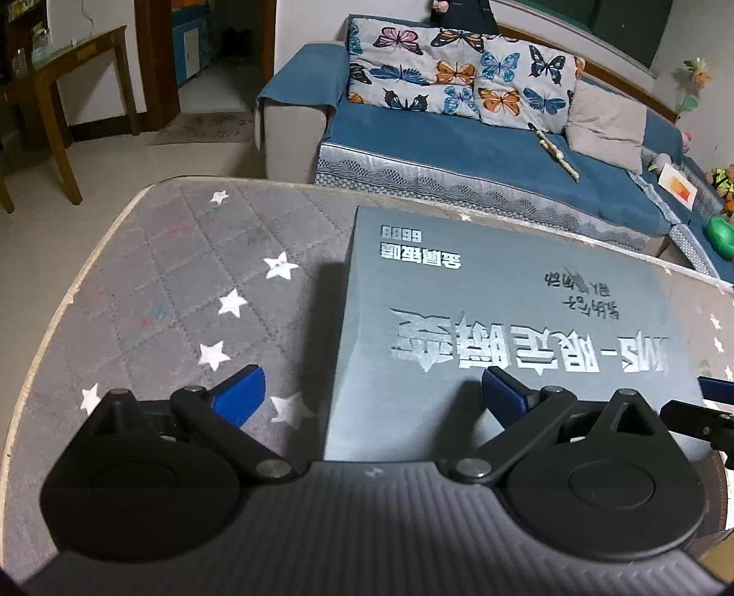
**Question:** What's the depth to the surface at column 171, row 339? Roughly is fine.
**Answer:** The camera's distance to the surface at column 171, row 339 comes out to 221 millimetres.

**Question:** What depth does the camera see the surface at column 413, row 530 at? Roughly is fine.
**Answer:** Judging by eye, the surface at column 413, row 530 is 44 millimetres from the camera.

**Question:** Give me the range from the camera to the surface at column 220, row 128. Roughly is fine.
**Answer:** The scene depth at the surface at column 220, row 128 is 1661 millimetres.

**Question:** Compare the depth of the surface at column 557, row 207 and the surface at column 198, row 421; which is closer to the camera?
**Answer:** When the surface at column 557, row 207 and the surface at column 198, row 421 are compared by distance to the camera, the closer is the surface at column 198, row 421.

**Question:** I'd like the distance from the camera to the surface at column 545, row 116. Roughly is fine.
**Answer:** From where the picture was taken, the surface at column 545, row 116 is about 1386 millimetres away.

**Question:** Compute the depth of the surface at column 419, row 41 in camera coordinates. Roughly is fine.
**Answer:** The z-distance from the camera to the surface at column 419, row 41 is 1183 millimetres.

